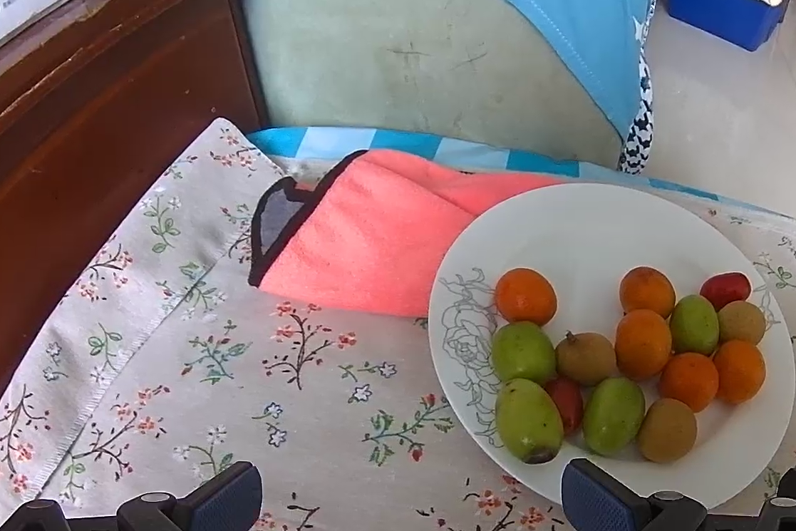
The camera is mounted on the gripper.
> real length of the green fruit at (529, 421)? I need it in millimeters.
Estimated 37 mm.
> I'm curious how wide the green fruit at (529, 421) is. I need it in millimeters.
26 mm, roughly.
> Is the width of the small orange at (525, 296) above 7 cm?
No
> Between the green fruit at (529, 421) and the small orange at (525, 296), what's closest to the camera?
That's the green fruit.
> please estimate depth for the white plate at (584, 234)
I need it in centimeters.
The white plate at (584, 234) sits about 30.1 cm away.
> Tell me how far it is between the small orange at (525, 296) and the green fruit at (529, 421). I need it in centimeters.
Roughly 6.7 cm in a straight line.
